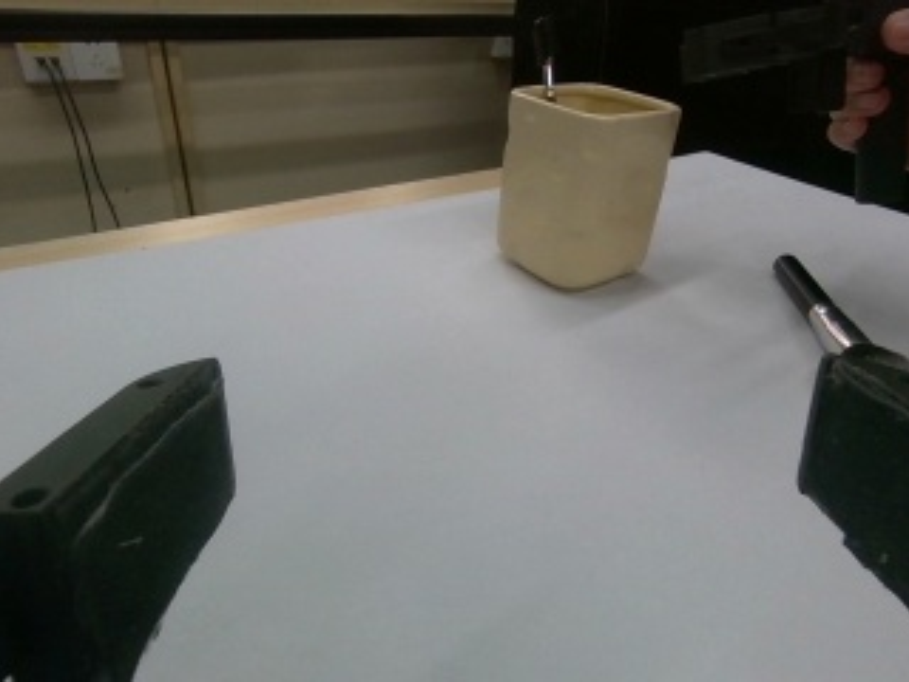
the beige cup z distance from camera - 0.332 m
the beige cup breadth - 0.095 m
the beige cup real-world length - 0.136 m
